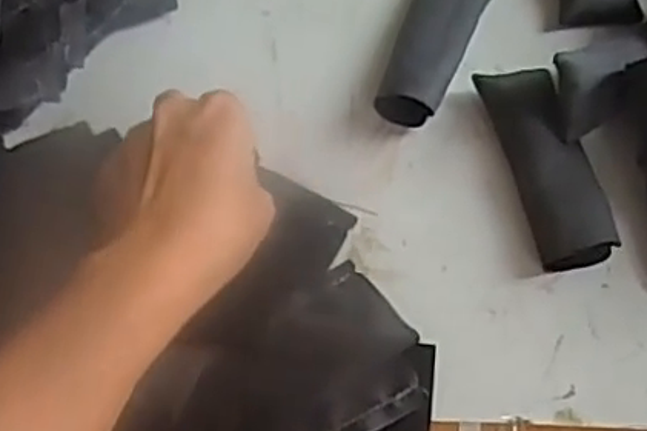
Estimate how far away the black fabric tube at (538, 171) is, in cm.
44.2
